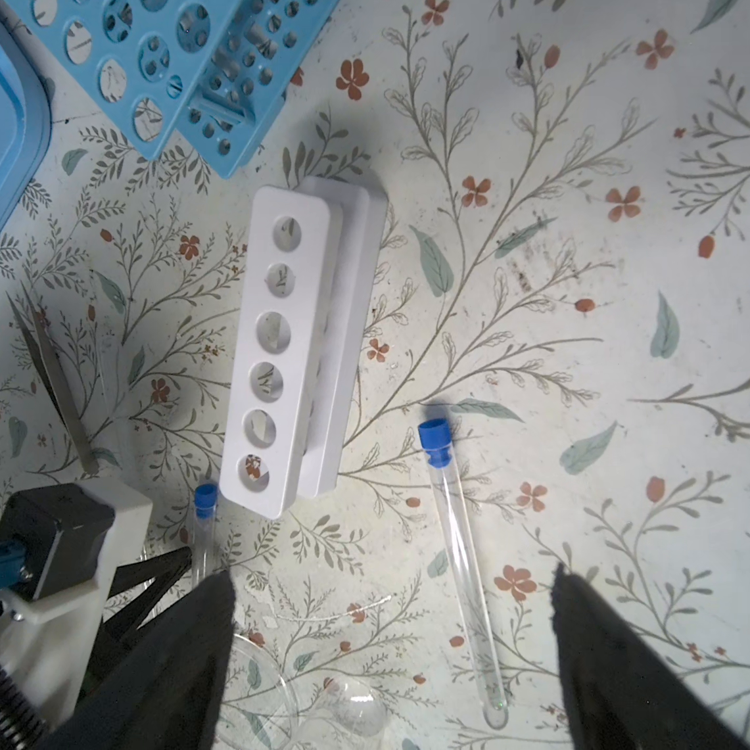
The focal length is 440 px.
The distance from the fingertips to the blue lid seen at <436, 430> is 12.3 cm.
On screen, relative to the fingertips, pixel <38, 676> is lower.
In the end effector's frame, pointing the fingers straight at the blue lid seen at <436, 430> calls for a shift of 2.3 cm to the right and 4.3 cm down.
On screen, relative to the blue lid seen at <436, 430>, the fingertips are lower.
